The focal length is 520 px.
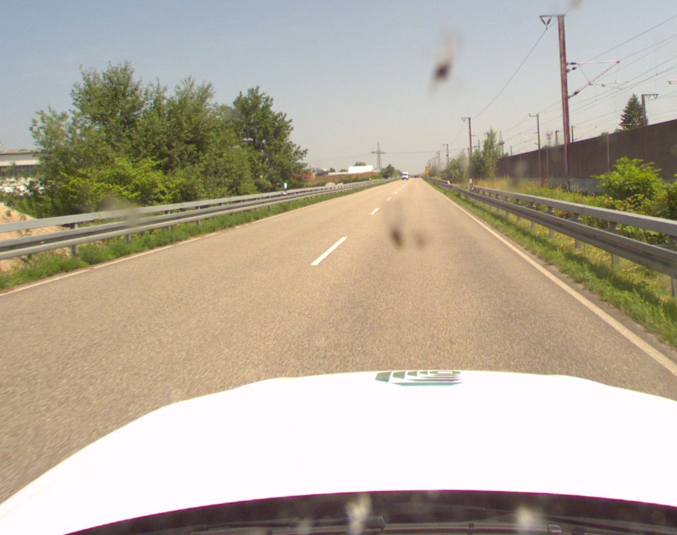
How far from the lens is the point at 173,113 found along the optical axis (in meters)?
22.6

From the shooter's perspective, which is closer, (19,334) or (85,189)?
(19,334)

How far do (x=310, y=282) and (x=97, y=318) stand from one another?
276 centimetres

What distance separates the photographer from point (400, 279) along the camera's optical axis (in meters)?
7.85

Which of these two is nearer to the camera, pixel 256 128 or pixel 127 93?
pixel 127 93

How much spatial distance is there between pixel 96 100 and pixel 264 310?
62.7 feet

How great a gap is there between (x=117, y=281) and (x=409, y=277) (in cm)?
458

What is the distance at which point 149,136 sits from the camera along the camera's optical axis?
852 inches

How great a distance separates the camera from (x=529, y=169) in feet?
142

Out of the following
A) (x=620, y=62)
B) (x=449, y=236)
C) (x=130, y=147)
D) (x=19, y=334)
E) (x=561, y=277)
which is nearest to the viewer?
(x=19, y=334)

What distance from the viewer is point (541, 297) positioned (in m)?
6.39

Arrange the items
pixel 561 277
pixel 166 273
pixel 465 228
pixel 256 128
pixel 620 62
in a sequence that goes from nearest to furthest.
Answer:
1. pixel 561 277
2. pixel 166 273
3. pixel 465 228
4. pixel 620 62
5. pixel 256 128

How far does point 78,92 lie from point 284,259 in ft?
54.4

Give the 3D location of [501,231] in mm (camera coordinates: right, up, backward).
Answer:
(4342, 914, -13495)

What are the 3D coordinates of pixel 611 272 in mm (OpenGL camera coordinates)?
(3921, -98, -7186)

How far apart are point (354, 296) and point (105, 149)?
60.6 feet

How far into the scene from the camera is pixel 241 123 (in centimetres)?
3643

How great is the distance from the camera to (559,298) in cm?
619

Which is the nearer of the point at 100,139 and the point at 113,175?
the point at 113,175

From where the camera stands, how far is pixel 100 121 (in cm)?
2195

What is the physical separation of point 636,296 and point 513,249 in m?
4.74

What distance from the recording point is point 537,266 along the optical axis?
8.36 meters

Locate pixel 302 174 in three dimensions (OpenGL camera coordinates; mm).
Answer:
(-2553, 6778, -38575)
